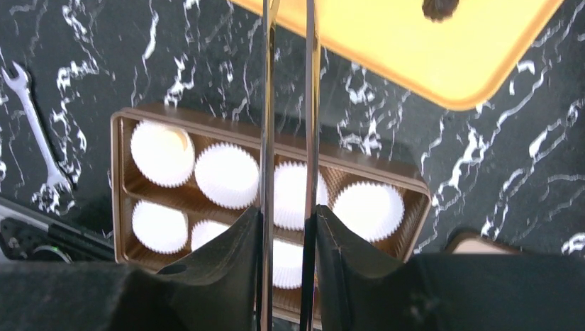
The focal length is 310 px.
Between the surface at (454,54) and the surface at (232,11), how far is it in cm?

~22 cm.

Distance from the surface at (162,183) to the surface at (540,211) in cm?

~41 cm.

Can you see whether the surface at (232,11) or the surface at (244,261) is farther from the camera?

The surface at (232,11).

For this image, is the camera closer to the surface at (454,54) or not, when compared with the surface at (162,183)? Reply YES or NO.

YES.

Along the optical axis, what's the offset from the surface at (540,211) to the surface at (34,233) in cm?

~13 cm.

